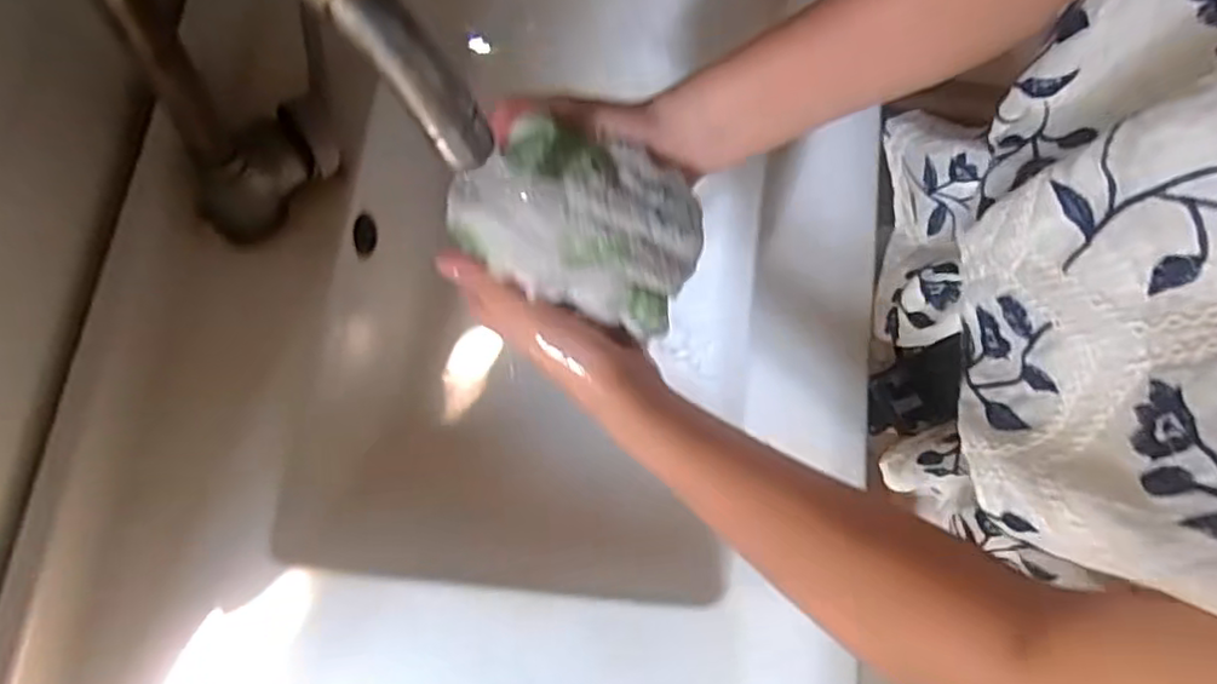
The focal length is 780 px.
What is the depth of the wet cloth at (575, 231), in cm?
36.5
